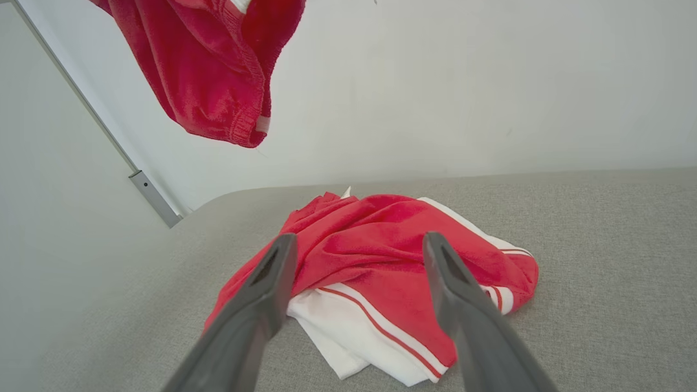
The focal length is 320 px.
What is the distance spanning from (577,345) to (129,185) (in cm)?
116.7

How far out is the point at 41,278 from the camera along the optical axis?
805 mm

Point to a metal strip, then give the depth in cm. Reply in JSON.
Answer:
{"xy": [151, 197], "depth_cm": 105.1}

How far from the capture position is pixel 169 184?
106.7cm

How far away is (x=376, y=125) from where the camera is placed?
61.5 cm

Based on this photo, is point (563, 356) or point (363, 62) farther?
point (363, 62)

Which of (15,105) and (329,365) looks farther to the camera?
(15,105)

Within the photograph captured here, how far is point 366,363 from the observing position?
237mm

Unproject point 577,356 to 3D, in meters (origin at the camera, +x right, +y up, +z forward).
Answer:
(0.152, -0.107, 0.193)

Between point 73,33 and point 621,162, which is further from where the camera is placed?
point 73,33

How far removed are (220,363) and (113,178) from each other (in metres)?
1.137

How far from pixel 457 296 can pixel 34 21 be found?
1.268 meters

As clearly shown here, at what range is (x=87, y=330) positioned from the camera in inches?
16.59

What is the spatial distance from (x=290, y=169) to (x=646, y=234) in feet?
2.213

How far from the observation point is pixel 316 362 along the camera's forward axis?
0.842 feet

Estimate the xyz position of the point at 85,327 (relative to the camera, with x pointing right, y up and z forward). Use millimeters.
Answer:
(-355, -177, 429)

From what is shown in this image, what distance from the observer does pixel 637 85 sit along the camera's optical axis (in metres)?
0.400

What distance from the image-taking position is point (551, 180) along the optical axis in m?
0.371
